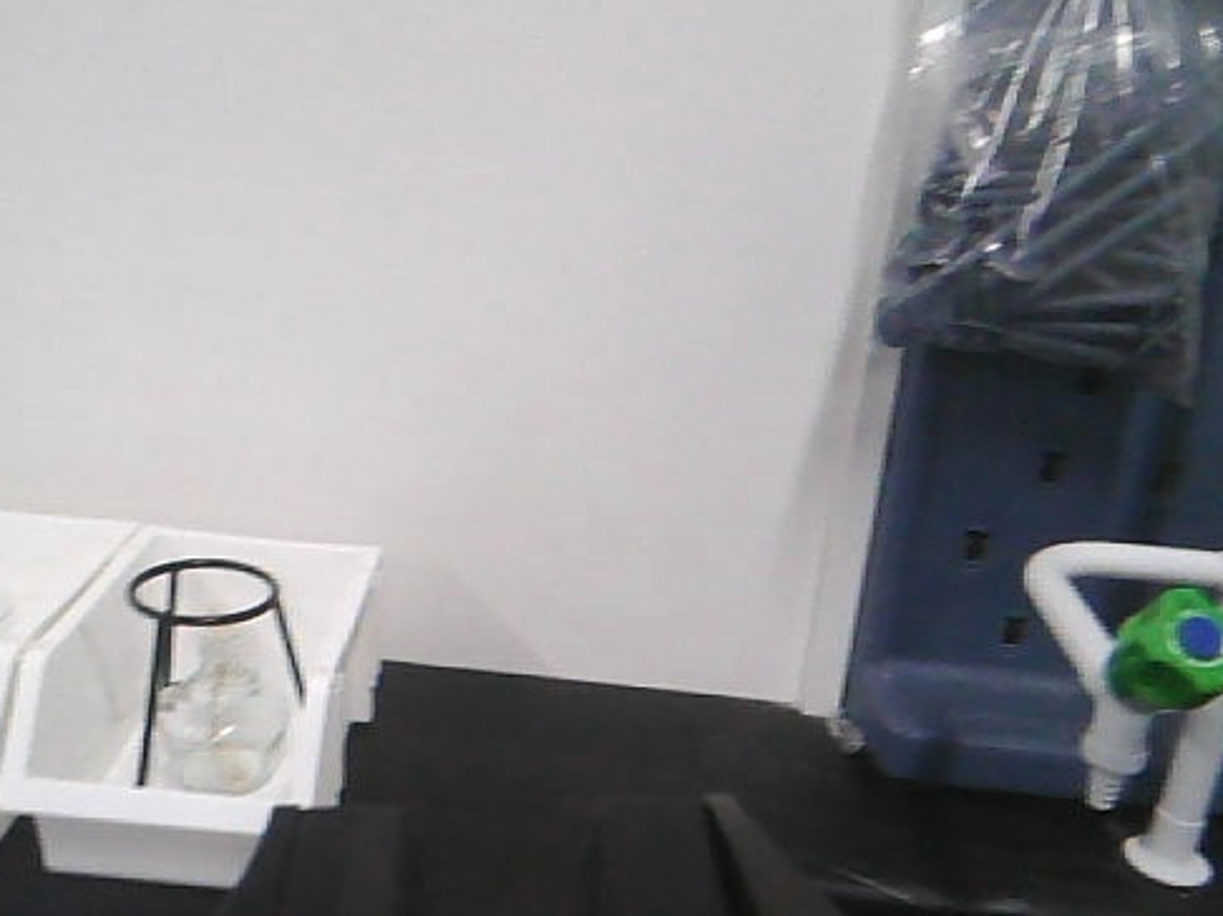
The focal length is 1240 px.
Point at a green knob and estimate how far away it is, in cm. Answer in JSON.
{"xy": [1178, 653], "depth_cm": 46.5}
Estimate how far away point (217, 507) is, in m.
0.856
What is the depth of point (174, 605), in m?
0.714
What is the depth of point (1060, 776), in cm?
74.8
